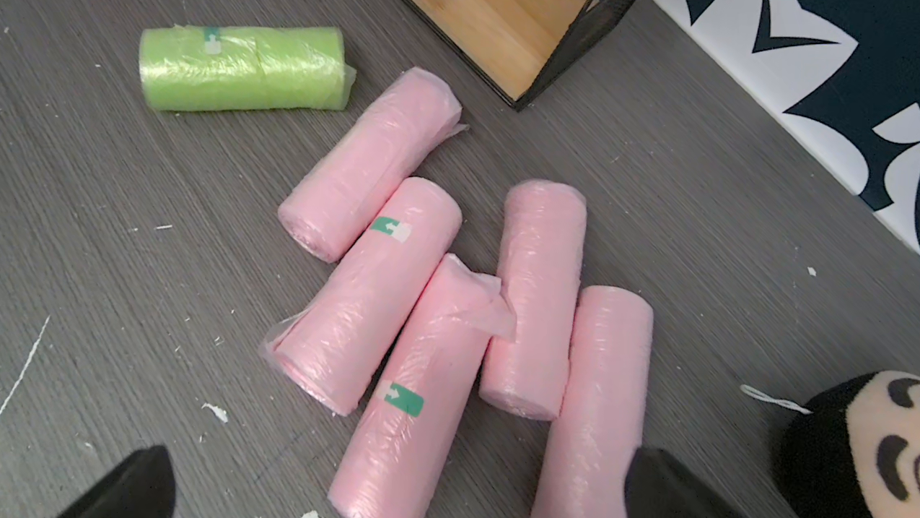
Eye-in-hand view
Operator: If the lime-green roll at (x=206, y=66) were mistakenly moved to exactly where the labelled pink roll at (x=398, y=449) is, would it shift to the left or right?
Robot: right
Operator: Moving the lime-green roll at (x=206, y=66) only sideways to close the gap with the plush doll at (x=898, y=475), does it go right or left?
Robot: right
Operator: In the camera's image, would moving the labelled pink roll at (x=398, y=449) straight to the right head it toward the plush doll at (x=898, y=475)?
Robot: yes
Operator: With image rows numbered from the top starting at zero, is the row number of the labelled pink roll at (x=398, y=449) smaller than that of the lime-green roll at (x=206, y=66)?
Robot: no
